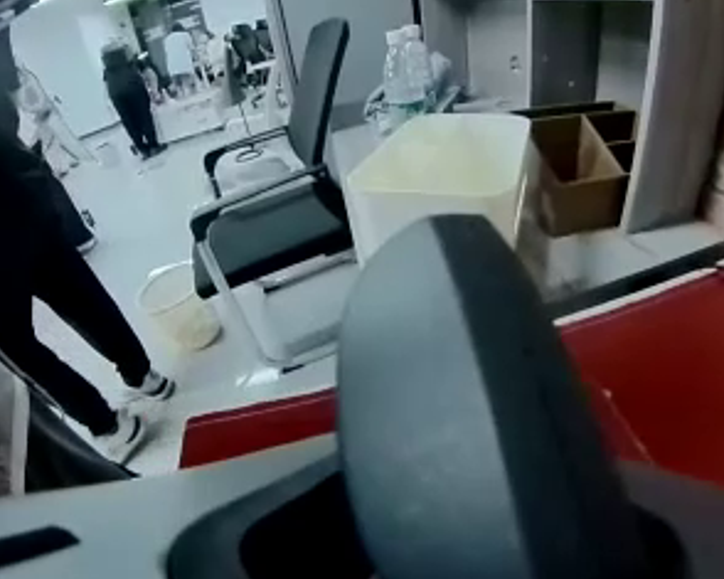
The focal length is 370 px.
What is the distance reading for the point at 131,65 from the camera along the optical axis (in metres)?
3.24

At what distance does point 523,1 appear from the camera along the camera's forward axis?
0.62 meters

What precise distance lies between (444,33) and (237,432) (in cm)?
112.5

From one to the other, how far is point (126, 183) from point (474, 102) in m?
3.42

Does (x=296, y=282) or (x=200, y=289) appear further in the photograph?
(x=296, y=282)

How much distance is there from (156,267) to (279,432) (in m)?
2.03

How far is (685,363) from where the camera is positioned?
22.1 centimetres

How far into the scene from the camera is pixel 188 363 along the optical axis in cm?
142.2

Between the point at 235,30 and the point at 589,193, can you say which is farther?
the point at 235,30

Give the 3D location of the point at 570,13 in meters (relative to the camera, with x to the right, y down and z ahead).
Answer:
(0.303, -0.424, 0.417)

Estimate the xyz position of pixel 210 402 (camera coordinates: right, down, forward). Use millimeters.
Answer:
(-528, 392, 1267)

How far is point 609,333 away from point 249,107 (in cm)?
400.6

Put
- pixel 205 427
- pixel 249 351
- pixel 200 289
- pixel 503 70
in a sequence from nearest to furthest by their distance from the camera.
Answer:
1. pixel 205 427
2. pixel 503 70
3. pixel 200 289
4. pixel 249 351

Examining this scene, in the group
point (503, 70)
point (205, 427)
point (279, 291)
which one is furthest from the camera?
point (279, 291)

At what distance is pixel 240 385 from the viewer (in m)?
1.30

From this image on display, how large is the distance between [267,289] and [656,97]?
1544 millimetres

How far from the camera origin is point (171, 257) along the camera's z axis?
79.62 inches

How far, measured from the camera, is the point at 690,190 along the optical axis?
35.1 cm

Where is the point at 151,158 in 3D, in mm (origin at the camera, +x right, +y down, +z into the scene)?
(-2207, -1281, 3549)

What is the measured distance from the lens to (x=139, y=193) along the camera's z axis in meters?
2.89

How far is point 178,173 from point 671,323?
345.5 centimetres

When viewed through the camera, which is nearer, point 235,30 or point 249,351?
point 249,351

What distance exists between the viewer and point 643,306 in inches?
10.70
